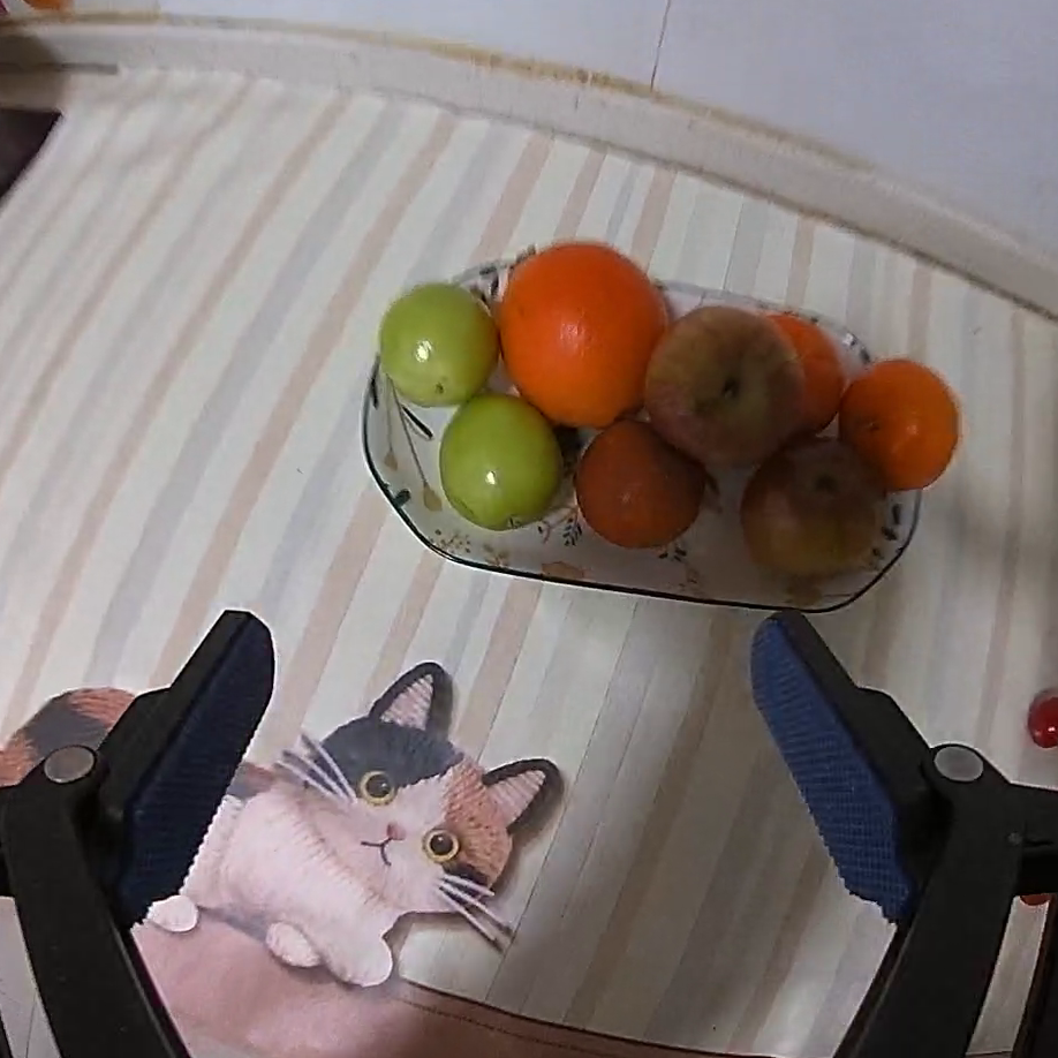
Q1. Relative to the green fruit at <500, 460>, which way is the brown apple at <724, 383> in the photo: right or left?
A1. right

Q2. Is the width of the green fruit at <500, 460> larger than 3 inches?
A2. no

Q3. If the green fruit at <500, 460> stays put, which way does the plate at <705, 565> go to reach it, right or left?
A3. left

